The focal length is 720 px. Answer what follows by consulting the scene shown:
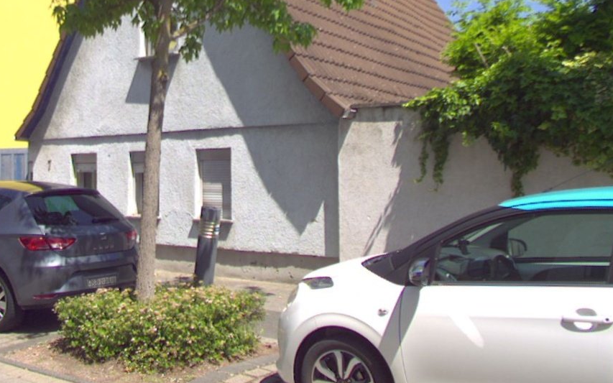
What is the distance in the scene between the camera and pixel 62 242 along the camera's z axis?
6556mm

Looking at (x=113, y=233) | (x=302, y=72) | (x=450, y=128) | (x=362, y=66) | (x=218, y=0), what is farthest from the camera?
(x=362, y=66)

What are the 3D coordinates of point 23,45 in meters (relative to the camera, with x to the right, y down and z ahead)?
(-6.82, -3.45, 16.38)

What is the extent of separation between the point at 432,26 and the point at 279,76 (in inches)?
359

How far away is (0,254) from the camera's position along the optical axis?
252 inches

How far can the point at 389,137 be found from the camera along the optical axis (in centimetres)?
908

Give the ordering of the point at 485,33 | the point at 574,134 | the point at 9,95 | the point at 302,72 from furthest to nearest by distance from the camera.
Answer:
the point at 9,95 → the point at 485,33 → the point at 302,72 → the point at 574,134

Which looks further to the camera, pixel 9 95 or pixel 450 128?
pixel 9 95

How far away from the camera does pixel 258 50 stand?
32.8 feet

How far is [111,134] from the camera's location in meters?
11.4

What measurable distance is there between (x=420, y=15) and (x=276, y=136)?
29.1 feet

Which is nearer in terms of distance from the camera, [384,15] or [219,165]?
[219,165]

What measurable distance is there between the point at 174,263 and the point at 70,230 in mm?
4340

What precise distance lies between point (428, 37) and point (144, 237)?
462 inches

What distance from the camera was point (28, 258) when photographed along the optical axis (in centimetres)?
639

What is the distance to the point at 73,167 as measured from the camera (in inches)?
472

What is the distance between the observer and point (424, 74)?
1407cm

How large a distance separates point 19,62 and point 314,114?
9.81 meters

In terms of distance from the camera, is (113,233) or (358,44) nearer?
(113,233)

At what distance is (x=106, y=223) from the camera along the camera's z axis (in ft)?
22.8

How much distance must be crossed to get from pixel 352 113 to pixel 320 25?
6.43ft

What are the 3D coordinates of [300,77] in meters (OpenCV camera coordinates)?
(-0.09, -1.48, 9.71)

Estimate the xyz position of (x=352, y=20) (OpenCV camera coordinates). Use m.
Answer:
(0.74, -2.82, 12.51)
